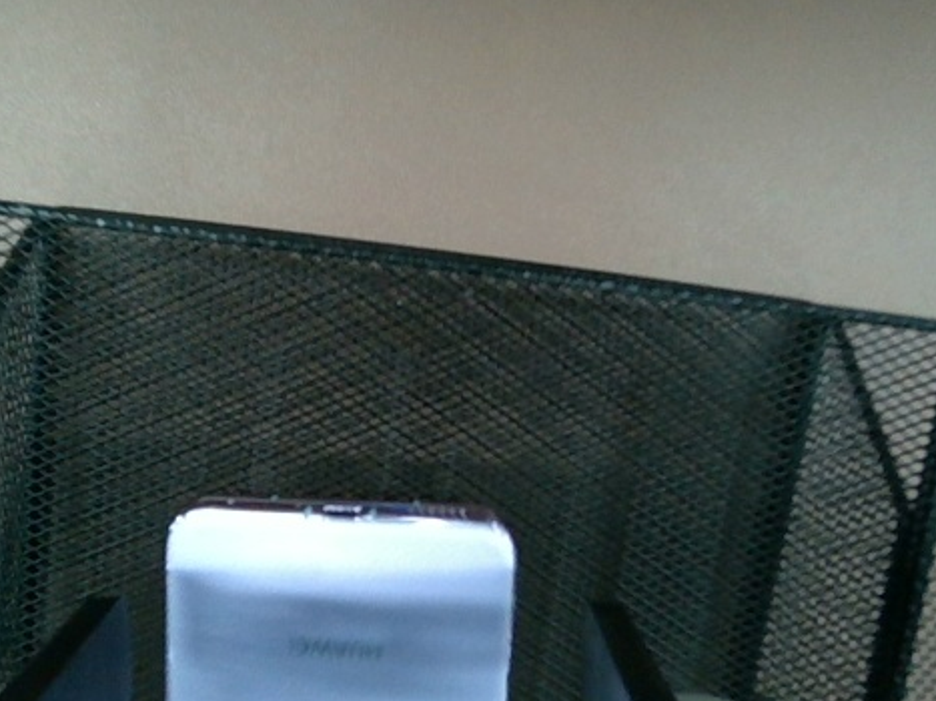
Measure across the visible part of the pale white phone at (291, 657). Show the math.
True span ≈ 7.2 cm
Edge pixels: (165, 657), (510, 657)
Span in the image = 510 − 165 = 345 px
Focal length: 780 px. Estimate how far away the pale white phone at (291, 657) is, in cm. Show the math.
Distance = focal length × true span ÷ span in the image = 780 × 7.2 ÷ 345 = 16.3 cm
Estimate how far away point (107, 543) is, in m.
0.245
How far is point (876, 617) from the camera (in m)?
0.199
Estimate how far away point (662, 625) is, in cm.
25.8
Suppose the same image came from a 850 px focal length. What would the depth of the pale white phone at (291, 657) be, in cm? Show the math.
Distance = focal length × true span ÷ span in the image = 850 × 7.2 ÷ 345 = 17.7 cm
